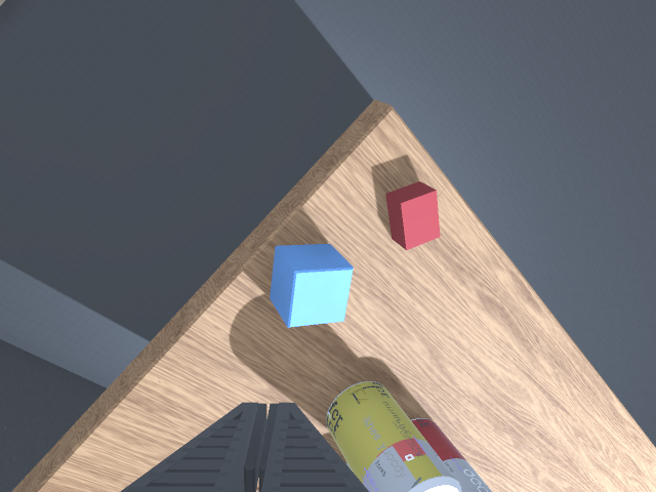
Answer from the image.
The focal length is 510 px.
* **sideways move to the cube seen at <310, 284>:** right: 0.8 cm
* **TCP correction for the can seen at <384, 443>:** right: 6.6 cm; down: 16.7 cm
* **closer to fingertips, the surface at <333, 408> vs the surface at <416, 244>:** the surface at <416, 244>
* **the can seen at <384, 443> depth from viewpoint:** 40.4 cm
* **the block seen at <413, 214> sideways distance from gripper:** right: 8.6 cm
